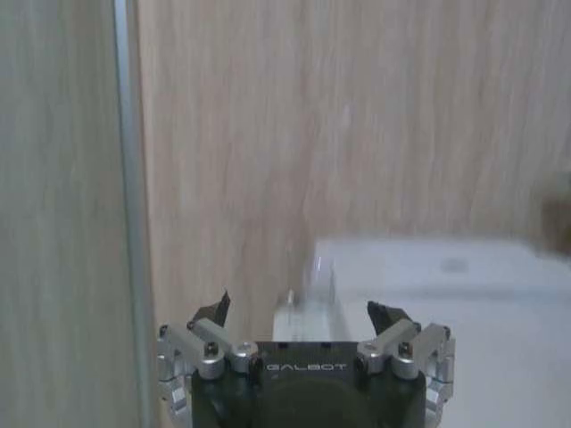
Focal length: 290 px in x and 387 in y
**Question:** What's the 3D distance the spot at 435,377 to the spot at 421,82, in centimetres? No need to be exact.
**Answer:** Roughly 60 cm.

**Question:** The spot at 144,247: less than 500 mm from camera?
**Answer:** No.

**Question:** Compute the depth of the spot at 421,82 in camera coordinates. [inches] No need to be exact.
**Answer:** Roughly 24 in.

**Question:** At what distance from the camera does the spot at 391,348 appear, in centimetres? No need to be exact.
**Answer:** Roughly 13 cm.

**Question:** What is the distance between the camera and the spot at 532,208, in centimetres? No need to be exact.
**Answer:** Roughly 65 cm.

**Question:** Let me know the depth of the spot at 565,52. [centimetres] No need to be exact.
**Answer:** Roughly 61 cm.

